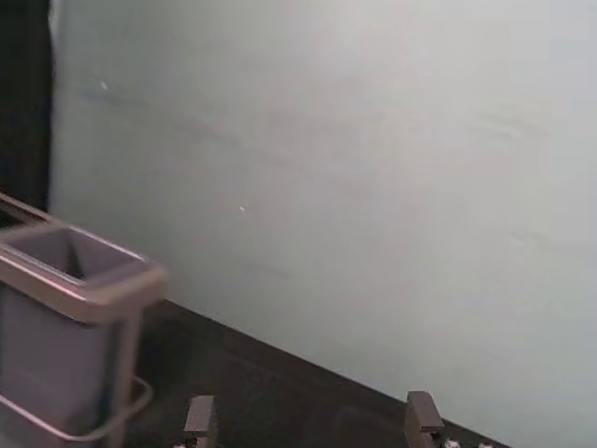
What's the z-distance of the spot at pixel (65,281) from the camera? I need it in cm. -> around 21.3cm
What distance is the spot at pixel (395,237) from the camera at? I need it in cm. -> around 74.8cm
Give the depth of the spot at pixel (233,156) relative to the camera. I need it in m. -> around 0.808m
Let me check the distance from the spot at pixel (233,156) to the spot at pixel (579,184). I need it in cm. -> around 51.5cm
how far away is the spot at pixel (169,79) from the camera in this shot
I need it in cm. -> around 81.7cm
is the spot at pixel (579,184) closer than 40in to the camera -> yes
